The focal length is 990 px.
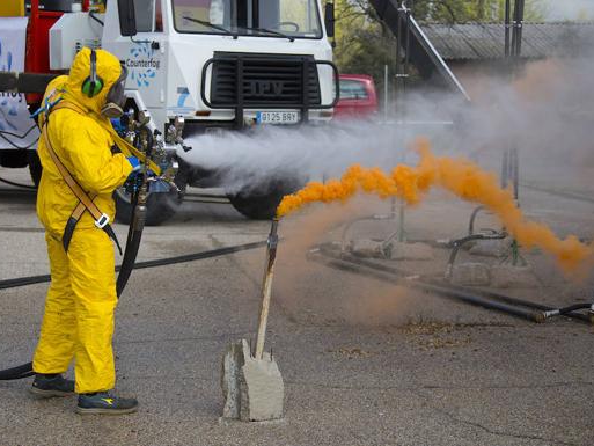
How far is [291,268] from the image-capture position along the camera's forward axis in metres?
8.91

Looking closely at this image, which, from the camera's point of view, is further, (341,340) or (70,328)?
(341,340)

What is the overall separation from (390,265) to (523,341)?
2623 mm

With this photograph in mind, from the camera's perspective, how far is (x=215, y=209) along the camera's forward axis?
1370 cm

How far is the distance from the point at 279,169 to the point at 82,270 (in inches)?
256

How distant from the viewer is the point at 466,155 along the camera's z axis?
831cm

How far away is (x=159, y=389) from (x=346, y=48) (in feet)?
96.3

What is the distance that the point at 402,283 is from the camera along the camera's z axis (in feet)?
26.6

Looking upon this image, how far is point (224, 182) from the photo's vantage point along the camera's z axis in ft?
36.8

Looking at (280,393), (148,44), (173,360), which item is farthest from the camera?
(148,44)

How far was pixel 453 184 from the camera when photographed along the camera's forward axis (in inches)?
280

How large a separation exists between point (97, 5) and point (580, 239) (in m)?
6.43

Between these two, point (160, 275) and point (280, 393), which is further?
point (160, 275)

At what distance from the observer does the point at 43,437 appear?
4717mm

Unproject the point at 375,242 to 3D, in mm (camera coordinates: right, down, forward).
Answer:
(752, 188, 9470)

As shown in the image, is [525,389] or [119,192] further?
[119,192]

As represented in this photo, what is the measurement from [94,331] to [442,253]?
5507 millimetres

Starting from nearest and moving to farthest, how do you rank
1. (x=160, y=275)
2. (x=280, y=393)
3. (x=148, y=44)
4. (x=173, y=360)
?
1. (x=280, y=393)
2. (x=173, y=360)
3. (x=160, y=275)
4. (x=148, y=44)

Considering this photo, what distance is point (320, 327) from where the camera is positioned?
689cm

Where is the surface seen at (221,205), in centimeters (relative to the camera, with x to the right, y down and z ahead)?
(-108, -25, 1417)

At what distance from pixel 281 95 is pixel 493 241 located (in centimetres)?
336

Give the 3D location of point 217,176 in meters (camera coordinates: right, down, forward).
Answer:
(-0.89, -0.52, 11.02)

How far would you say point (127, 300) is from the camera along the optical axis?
25.1 feet
